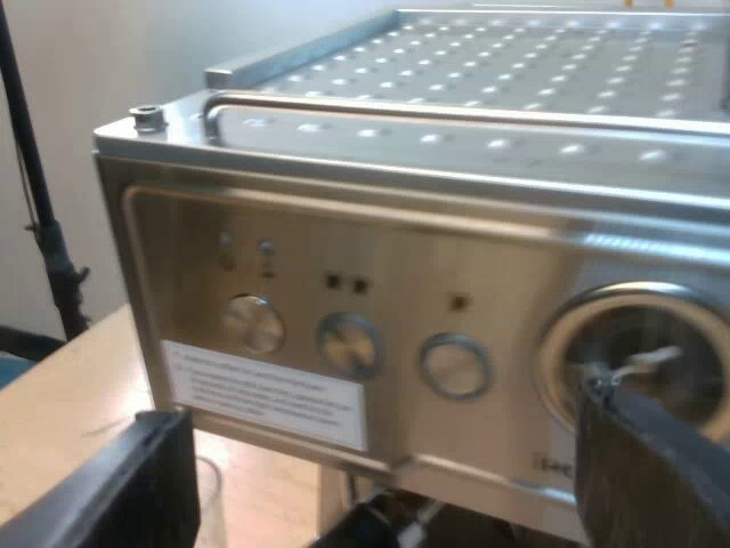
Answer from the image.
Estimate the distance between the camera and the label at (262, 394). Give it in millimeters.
212
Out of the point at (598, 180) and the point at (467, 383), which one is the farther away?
point at (467, 383)
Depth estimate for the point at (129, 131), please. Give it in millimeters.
194
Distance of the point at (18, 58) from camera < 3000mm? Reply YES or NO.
YES
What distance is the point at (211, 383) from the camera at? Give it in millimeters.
220
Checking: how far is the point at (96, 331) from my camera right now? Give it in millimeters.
719
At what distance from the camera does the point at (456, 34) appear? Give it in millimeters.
310
